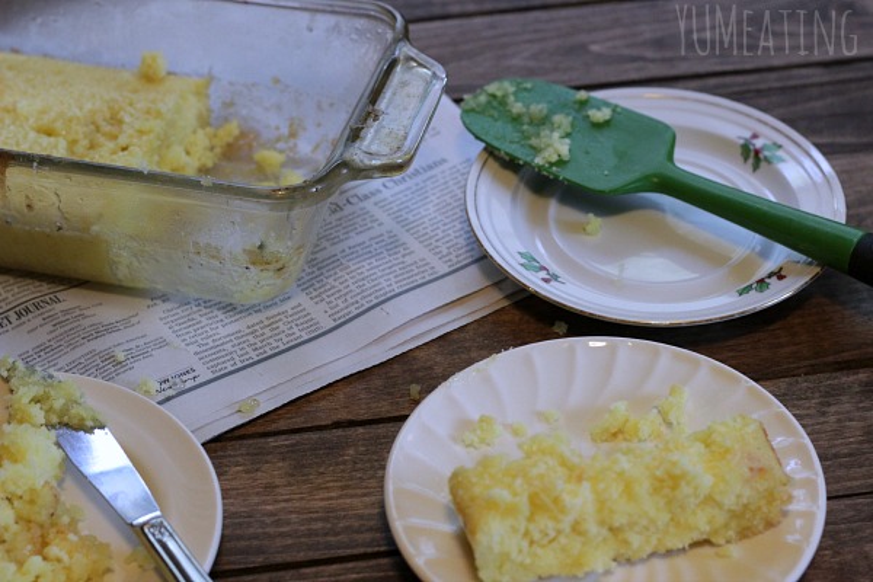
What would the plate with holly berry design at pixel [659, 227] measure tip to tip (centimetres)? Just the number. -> 15.7
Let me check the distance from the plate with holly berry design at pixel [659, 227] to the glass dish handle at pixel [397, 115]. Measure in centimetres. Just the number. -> 12.8
